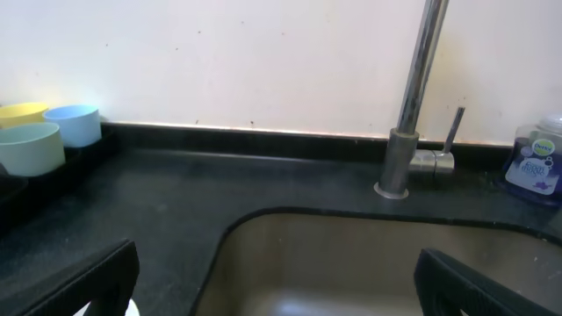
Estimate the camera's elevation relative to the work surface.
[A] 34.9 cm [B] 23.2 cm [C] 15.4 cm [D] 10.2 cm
B
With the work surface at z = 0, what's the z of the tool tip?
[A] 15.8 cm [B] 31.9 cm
A
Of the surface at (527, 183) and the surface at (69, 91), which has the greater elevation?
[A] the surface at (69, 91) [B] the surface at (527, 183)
A
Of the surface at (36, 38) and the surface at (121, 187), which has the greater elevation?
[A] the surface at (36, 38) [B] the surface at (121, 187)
A
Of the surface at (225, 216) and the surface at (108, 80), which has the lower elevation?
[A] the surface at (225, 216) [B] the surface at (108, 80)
A
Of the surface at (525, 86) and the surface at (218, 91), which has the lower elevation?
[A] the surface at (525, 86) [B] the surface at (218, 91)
B
